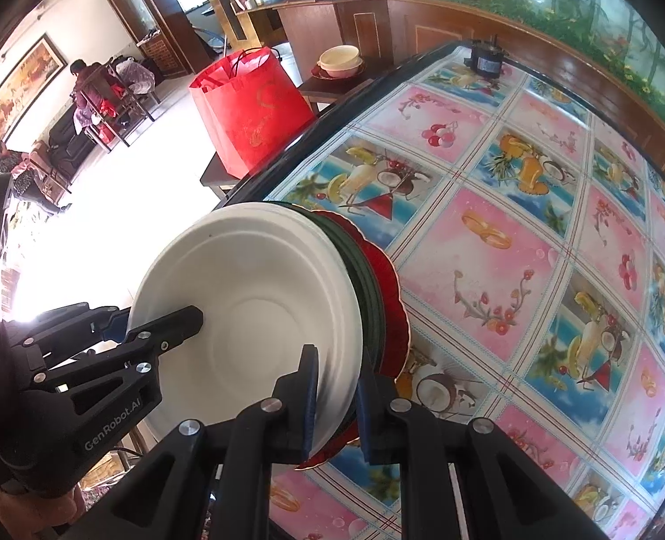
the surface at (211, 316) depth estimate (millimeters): 156
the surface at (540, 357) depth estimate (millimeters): 170
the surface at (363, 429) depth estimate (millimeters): 71
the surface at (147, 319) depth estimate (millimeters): 130
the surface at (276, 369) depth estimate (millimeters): 145
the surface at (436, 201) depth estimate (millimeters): 242
